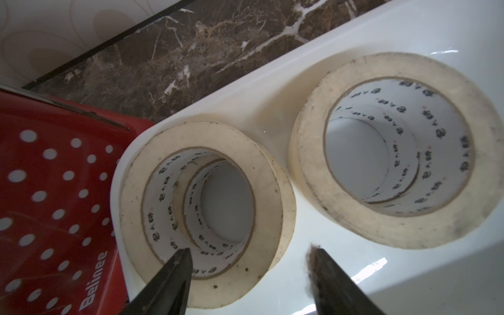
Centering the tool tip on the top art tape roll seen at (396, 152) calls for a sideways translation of 5.2 inches to the right.
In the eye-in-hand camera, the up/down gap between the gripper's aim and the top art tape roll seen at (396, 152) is 0.8 inches up.
